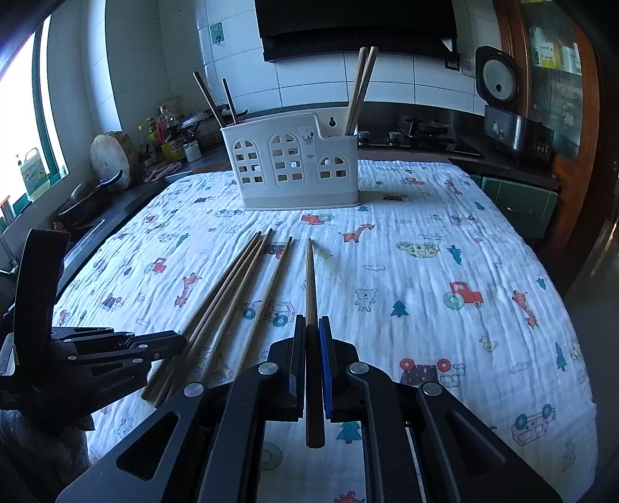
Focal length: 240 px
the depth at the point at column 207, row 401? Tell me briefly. Roughly 66mm.
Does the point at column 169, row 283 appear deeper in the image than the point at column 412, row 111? No.
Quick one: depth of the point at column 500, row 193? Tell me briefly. Roughly 560mm.
